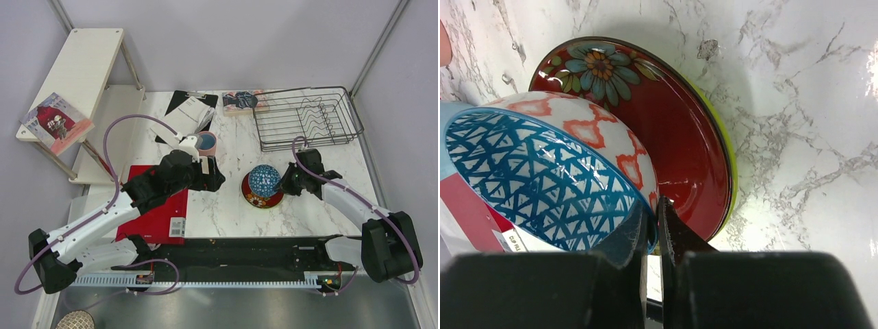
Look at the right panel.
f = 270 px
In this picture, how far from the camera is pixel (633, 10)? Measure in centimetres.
15.2 cm

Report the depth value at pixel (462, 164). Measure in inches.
5.7 in

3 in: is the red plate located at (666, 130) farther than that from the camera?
Yes

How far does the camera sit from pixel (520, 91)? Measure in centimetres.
24.0 cm

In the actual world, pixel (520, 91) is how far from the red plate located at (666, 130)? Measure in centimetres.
16.0 cm

